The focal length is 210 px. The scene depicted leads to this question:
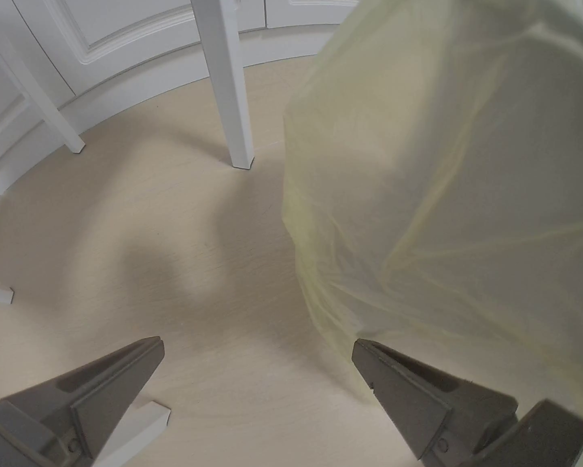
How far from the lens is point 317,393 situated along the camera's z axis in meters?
0.182

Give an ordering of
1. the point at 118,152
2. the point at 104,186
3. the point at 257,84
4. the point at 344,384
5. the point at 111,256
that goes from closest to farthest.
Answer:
the point at 344,384, the point at 111,256, the point at 104,186, the point at 118,152, the point at 257,84

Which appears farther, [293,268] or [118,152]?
[118,152]

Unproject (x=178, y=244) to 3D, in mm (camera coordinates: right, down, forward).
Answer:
(-134, 13, 226)

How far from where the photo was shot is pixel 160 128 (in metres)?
0.303

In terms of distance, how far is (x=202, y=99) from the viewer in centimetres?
33.7

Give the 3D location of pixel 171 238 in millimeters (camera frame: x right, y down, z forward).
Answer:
(-145, 6, 228)

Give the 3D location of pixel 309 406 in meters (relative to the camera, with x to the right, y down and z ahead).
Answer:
(0.025, 0.174, 0.175)

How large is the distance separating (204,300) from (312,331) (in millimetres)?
119

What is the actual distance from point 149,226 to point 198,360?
6.97 inches

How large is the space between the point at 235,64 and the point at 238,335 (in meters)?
0.256

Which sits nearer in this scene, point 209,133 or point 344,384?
point 344,384

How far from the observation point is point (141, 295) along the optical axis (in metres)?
0.199

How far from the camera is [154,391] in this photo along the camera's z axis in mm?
161

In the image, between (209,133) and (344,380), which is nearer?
(344,380)

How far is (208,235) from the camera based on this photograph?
234mm

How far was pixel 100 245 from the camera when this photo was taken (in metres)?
0.215

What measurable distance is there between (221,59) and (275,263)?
203mm

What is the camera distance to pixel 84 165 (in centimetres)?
26.6

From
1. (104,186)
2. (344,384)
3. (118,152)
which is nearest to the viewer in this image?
(344,384)

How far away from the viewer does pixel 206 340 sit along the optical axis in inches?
7.51

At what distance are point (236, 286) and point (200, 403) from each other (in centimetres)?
13.3

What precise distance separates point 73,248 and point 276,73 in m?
0.498
